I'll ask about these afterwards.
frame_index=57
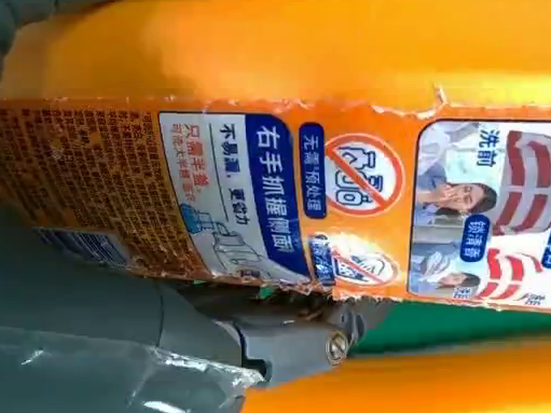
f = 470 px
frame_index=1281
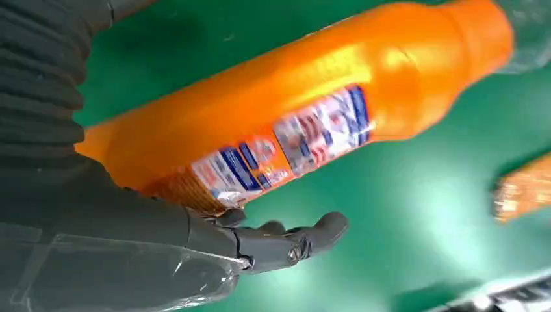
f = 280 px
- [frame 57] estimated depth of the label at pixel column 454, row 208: 89 mm.
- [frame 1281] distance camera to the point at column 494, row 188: 348 mm.
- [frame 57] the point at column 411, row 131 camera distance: 84 mm.
